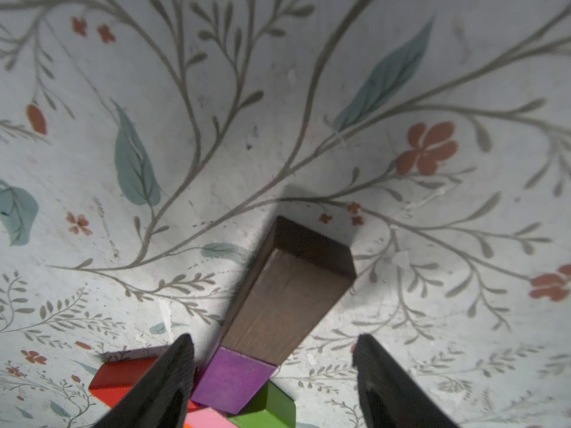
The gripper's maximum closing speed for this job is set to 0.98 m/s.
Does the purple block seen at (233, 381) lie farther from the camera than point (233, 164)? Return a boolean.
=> True
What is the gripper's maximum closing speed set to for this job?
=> 0.98 m/s
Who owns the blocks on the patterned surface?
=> The photo can't show who owns them, so I can't tell.
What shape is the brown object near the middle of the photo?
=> It is a rectangular block with flat faces and straight edges.
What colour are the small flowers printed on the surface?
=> Reddish orange
